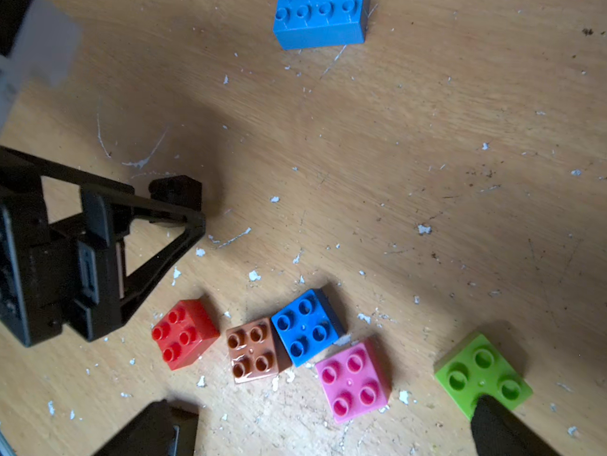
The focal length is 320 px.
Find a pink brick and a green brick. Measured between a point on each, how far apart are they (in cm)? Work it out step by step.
Pink brick: at (352, 379), depth ≈ 17.3 cm
Green brick: at (479, 374), depth ≈ 15.4 cm
Offset in the image plane ≈ 6.0 cm
Depth offset = 17.3 - 15.4 = 1.9 cm
Total distance = sqrt(offset in the image plane^2 + depth offset^2) = sqrt(6.0^2 + 1.9^2) = 6.3 cm
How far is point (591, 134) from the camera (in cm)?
17.0
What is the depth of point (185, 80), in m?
0.269
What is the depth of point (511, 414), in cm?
8.5
